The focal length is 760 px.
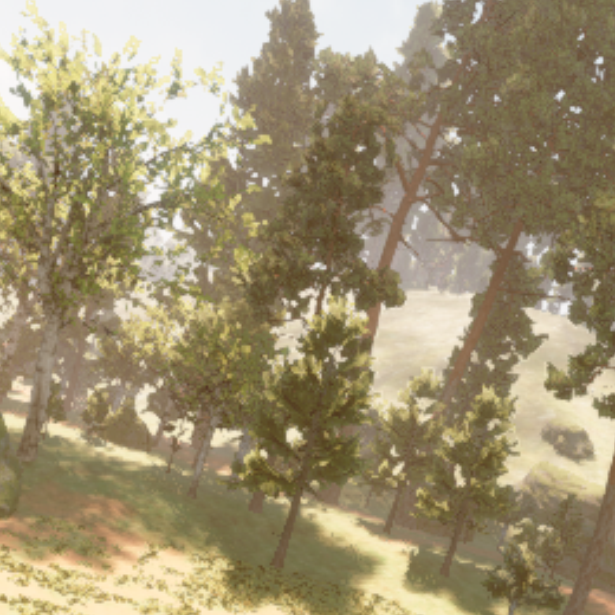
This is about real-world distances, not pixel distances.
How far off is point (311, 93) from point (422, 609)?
162 feet

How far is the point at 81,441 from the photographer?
52454 mm

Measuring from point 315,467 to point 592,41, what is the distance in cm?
4010

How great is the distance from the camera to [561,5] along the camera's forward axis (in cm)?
6181

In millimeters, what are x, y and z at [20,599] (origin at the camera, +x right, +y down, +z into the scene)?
(-10008, 10346, 26238)

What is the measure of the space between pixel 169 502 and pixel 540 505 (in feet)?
130

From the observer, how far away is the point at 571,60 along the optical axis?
185 feet

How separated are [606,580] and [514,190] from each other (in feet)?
97.8

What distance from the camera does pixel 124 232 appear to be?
1524 inches

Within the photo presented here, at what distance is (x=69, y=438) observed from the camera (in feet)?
170

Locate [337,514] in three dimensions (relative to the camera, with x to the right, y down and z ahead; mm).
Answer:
(2165, 15045, 52789)

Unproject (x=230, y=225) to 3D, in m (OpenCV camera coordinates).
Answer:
(-6.28, -6.26, 70.71)

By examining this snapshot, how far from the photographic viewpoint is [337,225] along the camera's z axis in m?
44.9

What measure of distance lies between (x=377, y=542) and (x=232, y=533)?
9.61m

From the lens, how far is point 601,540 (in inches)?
1579

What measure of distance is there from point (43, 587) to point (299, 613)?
441 inches

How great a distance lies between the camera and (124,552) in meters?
35.5

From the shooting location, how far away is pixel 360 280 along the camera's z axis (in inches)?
1708
